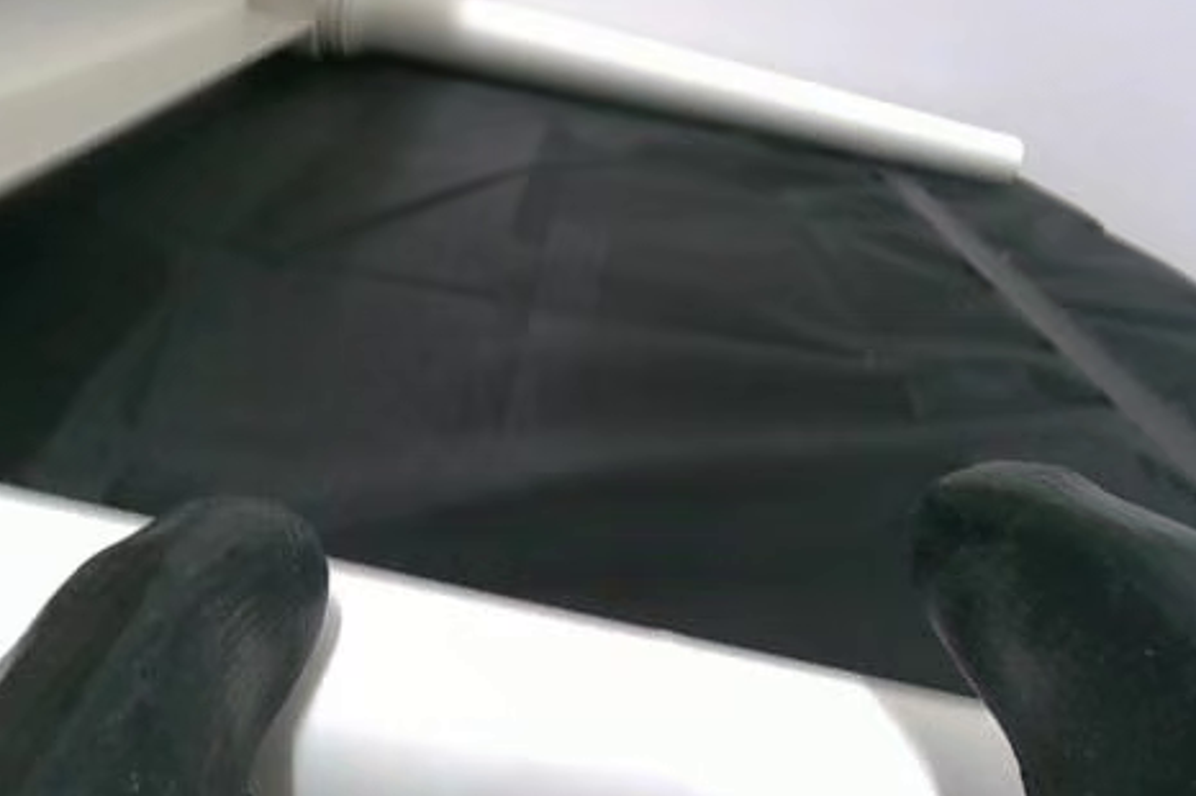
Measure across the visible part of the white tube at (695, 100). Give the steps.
True span ≈ 34.5 cm
Opposite edges: (323, 0), (989, 179)
Span in the image = sqrt((989 - 323)^2 + (179 - 0)^2) = 690 px
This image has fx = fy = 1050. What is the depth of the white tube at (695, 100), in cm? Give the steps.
Distance from the camera = focal length * true span / span in the image = 1050 * 34.5 / 690 = 52.5 cm
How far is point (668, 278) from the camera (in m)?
0.31
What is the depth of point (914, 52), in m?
0.55
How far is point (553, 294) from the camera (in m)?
0.28
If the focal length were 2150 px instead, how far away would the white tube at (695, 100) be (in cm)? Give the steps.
Distance from the camera = focal length * true span / span in the image = 2150 * 34.5 / 690 = 107.5 cm
